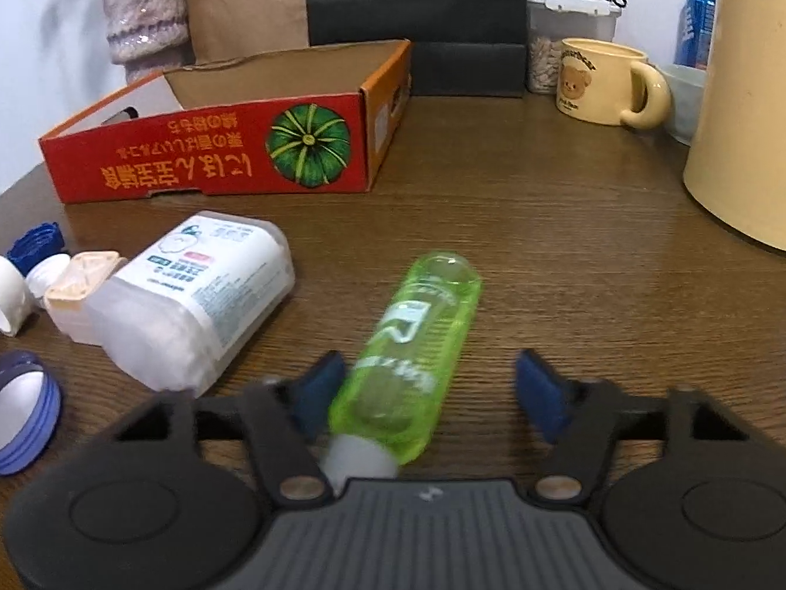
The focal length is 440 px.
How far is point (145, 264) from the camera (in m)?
0.158
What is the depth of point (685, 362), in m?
0.167
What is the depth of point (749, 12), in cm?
18.4
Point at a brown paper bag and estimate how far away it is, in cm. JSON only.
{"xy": [247, 0], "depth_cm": 46.7}
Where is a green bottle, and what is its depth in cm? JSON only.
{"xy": [383, 414], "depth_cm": 11.1}
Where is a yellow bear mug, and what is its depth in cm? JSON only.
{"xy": [608, 83], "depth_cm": 38.3}
